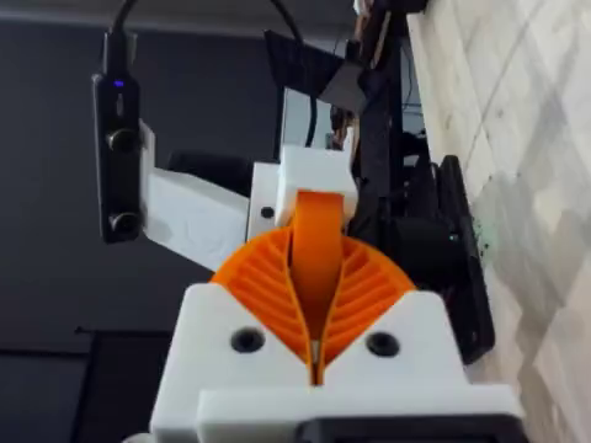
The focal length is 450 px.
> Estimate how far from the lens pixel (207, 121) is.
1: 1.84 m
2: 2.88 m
2
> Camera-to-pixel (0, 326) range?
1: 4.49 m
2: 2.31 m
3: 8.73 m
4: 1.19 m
2
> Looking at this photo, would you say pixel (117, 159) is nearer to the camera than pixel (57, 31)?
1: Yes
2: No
1
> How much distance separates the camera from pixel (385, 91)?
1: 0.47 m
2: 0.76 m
2
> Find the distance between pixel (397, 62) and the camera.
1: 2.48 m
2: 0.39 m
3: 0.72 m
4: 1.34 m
3
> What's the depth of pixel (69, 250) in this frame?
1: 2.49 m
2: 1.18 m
1
